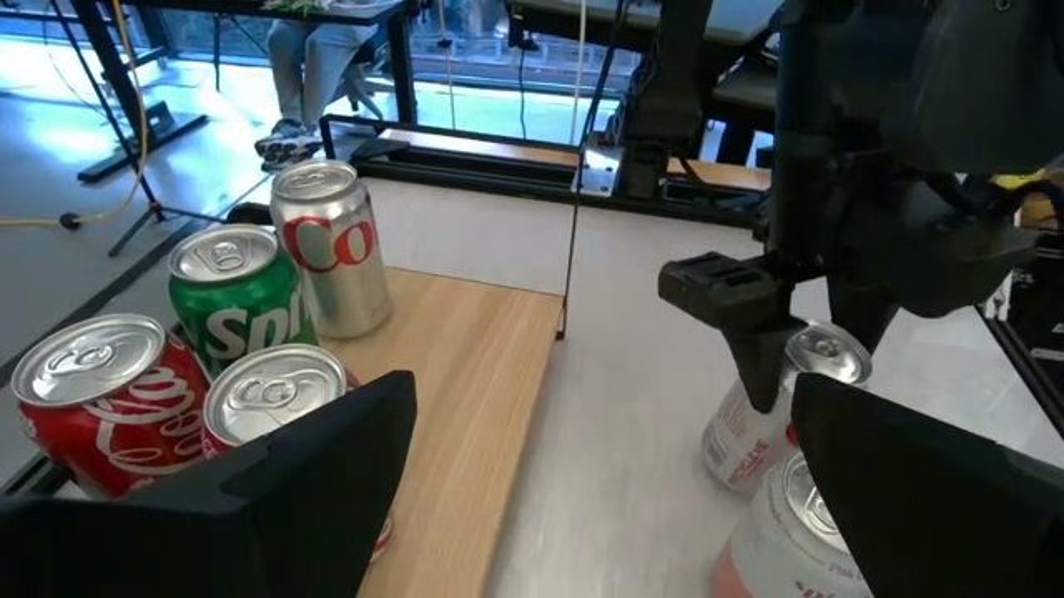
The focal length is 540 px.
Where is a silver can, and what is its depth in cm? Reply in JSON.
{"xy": [320, 205], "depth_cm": 33.8}
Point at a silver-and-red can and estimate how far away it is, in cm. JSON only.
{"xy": [108, 382], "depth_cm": 21.2}
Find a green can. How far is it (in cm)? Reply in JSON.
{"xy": [238, 304], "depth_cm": 27.2}
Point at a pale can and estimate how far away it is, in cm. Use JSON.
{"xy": [785, 558], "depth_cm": 24.2}
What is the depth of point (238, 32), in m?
3.158
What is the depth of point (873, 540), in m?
0.082
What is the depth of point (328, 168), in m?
0.360
